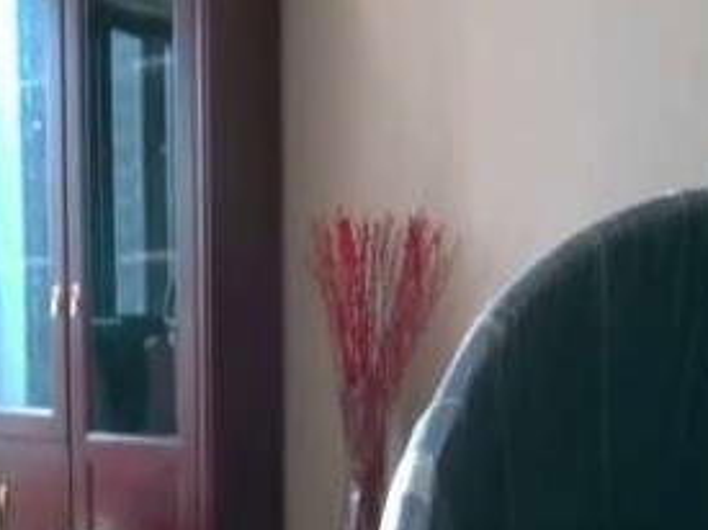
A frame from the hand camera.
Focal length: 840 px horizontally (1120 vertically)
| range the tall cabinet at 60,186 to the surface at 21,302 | 0.31 metres |
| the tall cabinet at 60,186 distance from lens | 2.38 metres |
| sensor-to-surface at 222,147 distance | 2.27 metres |
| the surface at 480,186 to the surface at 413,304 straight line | 0.31 metres |
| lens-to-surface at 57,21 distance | 2.40 metres |
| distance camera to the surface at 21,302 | 2.47 metres |
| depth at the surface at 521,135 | 2.31 metres |
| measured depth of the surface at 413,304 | 2.29 metres |
